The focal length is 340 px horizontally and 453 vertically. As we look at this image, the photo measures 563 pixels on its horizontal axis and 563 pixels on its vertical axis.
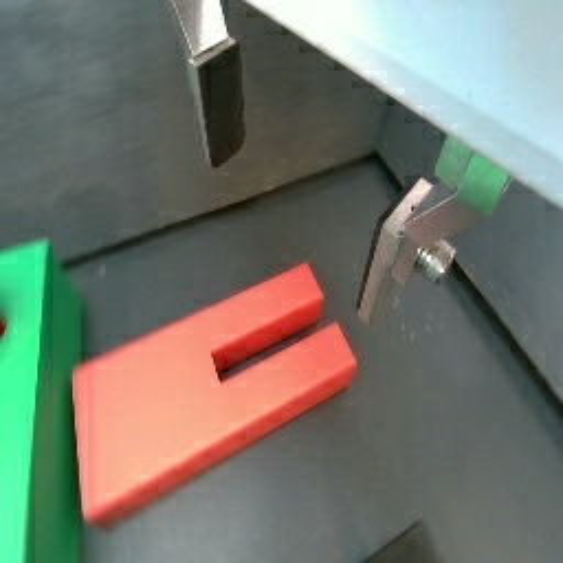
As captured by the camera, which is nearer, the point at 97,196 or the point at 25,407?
the point at 25,407

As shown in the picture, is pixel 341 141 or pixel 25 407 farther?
pixel 341 141

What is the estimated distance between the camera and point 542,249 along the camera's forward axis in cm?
21.9

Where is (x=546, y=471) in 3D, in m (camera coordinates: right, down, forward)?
(0.154, 0.081, 0.194)

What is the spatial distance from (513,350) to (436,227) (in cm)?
18.5

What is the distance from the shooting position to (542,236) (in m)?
0.220

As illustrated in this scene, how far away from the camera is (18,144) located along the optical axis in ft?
0.761

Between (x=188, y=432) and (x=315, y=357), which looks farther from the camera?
(x=315, y=357)

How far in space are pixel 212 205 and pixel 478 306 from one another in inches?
8.15

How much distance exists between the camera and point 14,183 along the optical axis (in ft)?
0.768

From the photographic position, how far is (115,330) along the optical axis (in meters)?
0.232

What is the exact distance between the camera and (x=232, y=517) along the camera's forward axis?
0.181 meters

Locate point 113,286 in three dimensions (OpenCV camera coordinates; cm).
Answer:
(-11.8, 0.3, 24.9)

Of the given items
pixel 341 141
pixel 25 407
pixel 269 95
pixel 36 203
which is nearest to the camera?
pixel 25 407

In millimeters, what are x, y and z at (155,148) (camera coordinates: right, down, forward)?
(-90, -75, 256)

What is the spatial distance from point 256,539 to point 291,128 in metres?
0.225

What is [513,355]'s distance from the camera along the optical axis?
228mm

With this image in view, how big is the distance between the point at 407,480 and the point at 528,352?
0.102 meters

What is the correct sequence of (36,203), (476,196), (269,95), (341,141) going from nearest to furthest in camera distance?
(476,196) < (36,203) < (269,95) < (341,141)

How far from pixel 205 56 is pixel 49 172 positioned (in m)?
0.171

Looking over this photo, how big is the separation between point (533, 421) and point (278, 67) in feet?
0.843

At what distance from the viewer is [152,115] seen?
0.253 m

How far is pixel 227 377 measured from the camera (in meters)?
0.217
